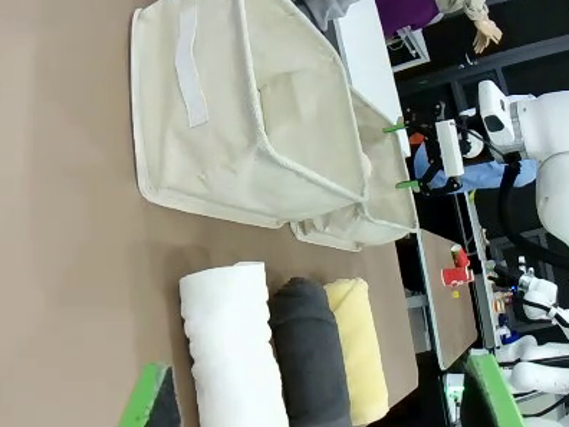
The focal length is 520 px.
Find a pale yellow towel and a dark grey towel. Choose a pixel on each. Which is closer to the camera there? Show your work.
Pale yellow towel: at (358, 345), depth ≈ 72.6 cm
Dark grey towel: at (309, 358), depth ≈ 58.9 cm
Depths: 58.9 < 72.6
Closer to the camera: dark grey towel
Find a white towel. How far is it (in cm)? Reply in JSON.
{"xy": [236, 370], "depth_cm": 44.4}
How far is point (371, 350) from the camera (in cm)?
73.7
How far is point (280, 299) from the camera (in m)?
0.612
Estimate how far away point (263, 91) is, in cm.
72.3
